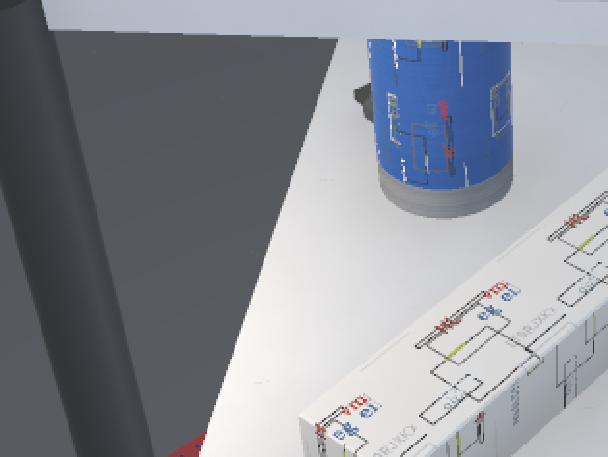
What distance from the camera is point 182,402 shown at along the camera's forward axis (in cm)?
216.2

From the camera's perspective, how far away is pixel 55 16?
1.177ft

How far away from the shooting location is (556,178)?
642 millimetres

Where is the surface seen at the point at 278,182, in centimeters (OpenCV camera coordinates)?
(-4.1, -7.5, 251.9)

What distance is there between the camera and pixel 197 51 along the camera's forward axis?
111.96 inches

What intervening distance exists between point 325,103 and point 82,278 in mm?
313

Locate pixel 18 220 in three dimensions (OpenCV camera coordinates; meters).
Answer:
(-0.072, -0.002, 0.390)

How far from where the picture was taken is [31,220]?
0.388 metres

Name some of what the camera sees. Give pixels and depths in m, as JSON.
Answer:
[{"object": "box", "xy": [522, 338], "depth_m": 0.522}]

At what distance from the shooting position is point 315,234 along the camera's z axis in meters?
0.630

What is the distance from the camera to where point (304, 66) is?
9.088ft

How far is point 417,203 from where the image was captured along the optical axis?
628mm
